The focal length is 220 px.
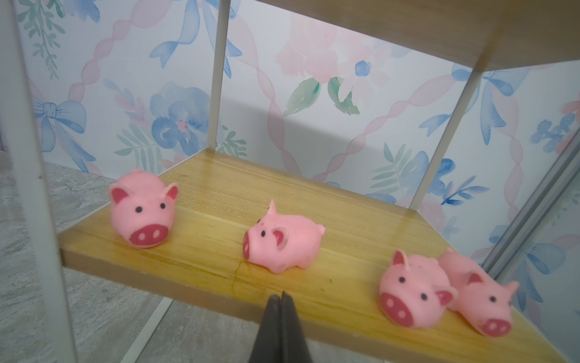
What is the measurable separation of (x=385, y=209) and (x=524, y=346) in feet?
0.482

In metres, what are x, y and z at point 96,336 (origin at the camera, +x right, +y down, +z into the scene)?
(-0.195, 0.146, 0.209)

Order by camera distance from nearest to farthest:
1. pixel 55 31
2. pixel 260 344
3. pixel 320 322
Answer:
pixel 260 344
pixel 320 322
pixel 55 31

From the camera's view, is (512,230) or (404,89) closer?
(404,89)

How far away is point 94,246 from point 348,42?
0.467 m

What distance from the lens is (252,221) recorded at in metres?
0.168

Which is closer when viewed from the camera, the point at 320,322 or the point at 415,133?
the point at 320,322

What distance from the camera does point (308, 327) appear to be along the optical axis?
0.354 feet

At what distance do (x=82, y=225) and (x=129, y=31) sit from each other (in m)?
0.439

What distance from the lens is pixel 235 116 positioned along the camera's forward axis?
454 mm

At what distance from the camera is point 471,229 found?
56.3 cm

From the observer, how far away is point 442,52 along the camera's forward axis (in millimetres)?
223

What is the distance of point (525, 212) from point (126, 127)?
91.7 cm

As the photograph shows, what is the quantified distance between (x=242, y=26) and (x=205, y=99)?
0.478ft

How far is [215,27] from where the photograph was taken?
401 mm

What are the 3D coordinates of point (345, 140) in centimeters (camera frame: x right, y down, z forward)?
(11.8, -8.3, 48.0)

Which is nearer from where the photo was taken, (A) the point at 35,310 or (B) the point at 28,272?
(A) the point at 35,310

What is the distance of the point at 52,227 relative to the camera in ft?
0.308

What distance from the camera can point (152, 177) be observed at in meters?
0.130

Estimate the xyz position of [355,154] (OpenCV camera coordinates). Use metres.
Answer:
(0.143, -0.056, 0.491)

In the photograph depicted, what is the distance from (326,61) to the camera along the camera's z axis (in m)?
0.428

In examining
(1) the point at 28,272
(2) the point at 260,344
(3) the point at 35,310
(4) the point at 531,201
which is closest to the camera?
(2) the point at 260,344

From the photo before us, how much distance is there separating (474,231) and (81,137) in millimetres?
938
